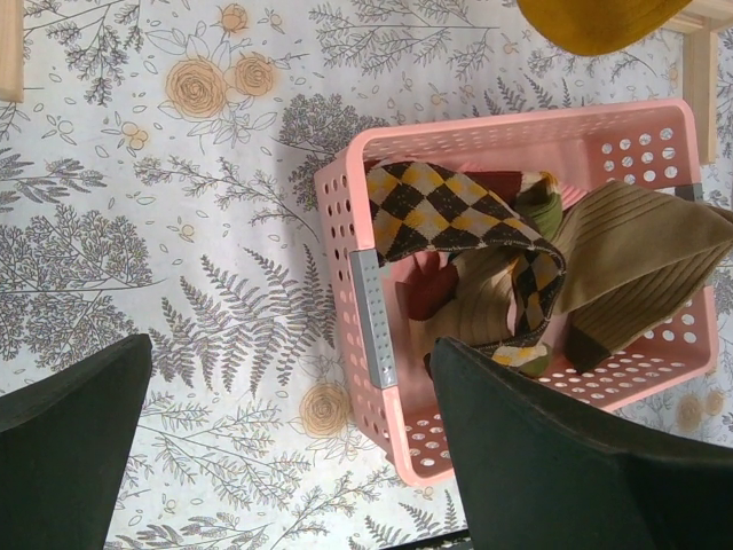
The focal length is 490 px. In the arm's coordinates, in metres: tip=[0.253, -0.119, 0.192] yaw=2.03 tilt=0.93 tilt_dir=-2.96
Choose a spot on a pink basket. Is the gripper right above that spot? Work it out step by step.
Pink basket: pixel (625, 142)
Going straight down, the gripper lands at: (196, 310)
Offset right in the picture ≈ 0.347 m
Offset up in the picture ≈ 0.137 m
Picture right, in the arm's axes = (cos(yaw), sin(yaw)) = (cos(2.03), sin(2.03)) = (-0.443, 0.896)
Picture up, in the arm's axes = (-sin(yaw), cos(yaw)) = (-0.896, -0.443)
Move = offset right × picture right + offset up × picture up = 0.347 × (-0.443, 0.896) + 0.137 × (-0.896, -0.443) = (-0.276, 0.250) m
Target = tip + move = (0.253, -0.119) + (-0.276, 0.250) = (-0.023, 0.131) m
Distance to move = √((-0.276)² + 0.250²) = 0.372 m
Lined up (within 0.02 m)? 0.372 ≥ 0.02, so no
